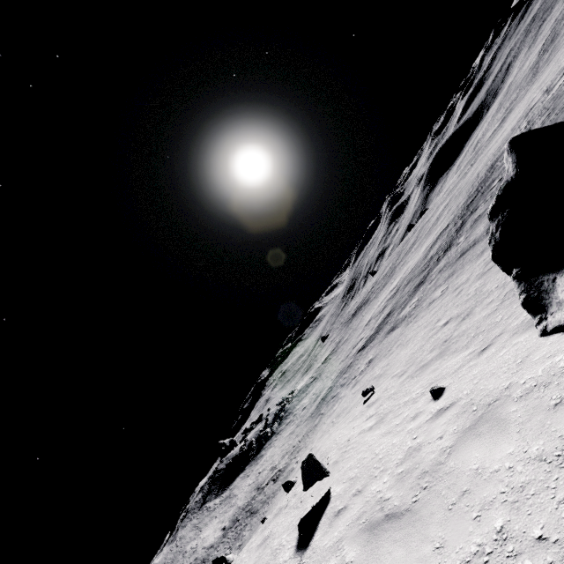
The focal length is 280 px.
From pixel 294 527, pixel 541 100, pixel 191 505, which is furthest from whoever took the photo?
pixel 191 505

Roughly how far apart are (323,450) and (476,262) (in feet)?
32.5

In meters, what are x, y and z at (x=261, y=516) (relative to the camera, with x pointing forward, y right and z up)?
(16.95, -1.24, -14.12)

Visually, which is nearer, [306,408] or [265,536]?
[265,536]

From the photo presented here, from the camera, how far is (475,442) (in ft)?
11.1

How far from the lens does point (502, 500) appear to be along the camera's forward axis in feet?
8.17

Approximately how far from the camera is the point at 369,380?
13.5 meters

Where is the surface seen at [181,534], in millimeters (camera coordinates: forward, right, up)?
(31516, -11277, -28216)

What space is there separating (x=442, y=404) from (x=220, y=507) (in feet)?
113

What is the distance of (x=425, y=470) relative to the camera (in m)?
3.75

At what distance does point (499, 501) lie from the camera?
250 centimetres

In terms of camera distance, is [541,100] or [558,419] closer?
[558,419]

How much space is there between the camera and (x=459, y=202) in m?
23.6

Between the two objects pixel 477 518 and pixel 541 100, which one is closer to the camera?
pixel 477 518

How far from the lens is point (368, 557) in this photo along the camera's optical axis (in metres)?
3.21

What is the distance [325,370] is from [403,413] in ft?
98.0

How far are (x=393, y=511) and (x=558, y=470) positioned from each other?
2.05m

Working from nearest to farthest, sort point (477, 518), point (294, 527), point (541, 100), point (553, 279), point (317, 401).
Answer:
point (477, 518), point (553, 279), point (294, 527), point (541, 100), point (317, 401)

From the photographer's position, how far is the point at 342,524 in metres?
4.24

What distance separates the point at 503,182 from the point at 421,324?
788cm

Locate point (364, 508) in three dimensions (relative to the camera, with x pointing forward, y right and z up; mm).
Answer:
(4145, 1211, -3335)

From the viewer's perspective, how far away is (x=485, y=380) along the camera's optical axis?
4.50 m

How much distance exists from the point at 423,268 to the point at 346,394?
11.3 meters
